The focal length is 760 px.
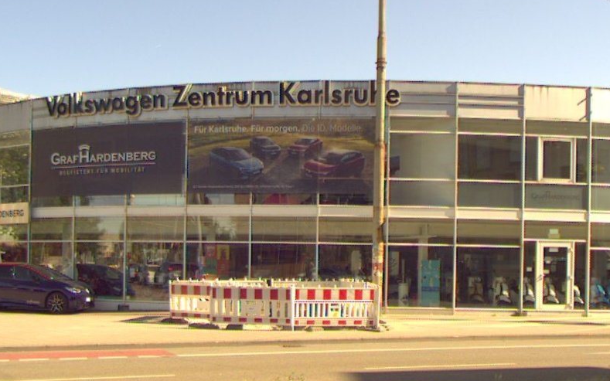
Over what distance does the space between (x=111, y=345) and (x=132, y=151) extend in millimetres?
12370

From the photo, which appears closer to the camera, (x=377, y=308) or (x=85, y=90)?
(x=377, y=308)

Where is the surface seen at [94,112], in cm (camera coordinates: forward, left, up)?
(2616, 725, 256)

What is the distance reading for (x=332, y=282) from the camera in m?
18.9

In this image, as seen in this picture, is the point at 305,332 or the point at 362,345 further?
the point at 305,332

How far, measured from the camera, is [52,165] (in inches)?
1055

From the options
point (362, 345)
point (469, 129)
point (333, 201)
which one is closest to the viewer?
point (362, 345)

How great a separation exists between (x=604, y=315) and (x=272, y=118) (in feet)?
37.5

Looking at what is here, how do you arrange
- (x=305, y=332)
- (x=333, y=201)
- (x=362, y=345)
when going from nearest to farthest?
(x=362, y=345) → (x=305, y=332) → (x=333, y=201)

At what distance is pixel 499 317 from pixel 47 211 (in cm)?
1652

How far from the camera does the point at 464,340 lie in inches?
627

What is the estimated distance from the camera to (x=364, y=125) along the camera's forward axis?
2459 cm

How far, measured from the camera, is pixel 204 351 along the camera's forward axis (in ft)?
43.0

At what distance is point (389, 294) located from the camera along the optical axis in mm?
24267

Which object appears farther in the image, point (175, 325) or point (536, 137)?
point (536, 137)

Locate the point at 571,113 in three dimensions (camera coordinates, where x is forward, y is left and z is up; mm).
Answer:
(25780, -8678, 2357)

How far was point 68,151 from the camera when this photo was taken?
2641 cm

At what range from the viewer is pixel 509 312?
2220 centimetres

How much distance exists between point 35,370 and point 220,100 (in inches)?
620

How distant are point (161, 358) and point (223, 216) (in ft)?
47.0

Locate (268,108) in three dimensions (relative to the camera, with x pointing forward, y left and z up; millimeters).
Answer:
(25101, 1211, 2537)

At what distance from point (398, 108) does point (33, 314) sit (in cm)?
1281

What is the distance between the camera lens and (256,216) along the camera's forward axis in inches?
1021
